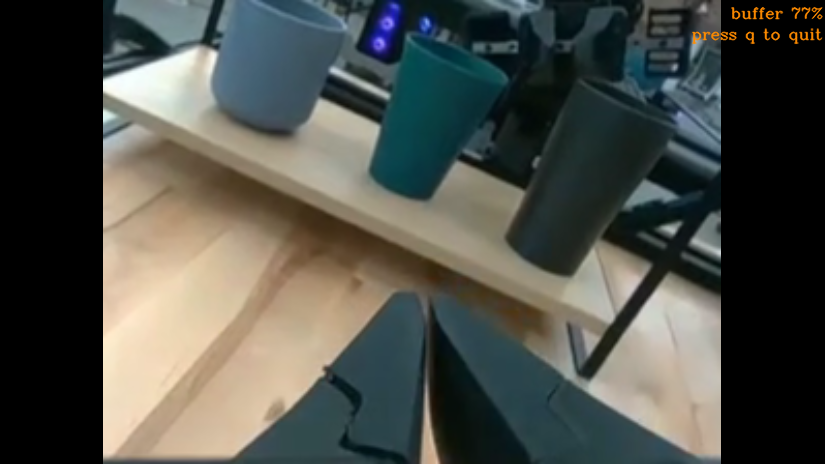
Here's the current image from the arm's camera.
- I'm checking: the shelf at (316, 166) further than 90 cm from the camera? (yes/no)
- no
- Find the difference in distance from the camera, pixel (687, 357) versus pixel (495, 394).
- 60.4 cm
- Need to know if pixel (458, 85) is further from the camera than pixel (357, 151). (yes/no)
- no
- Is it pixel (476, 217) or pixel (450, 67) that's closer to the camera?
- pixel (450, 67)
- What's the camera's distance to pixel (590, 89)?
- 49.4 cm
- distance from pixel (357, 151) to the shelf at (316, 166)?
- 6.8 cm
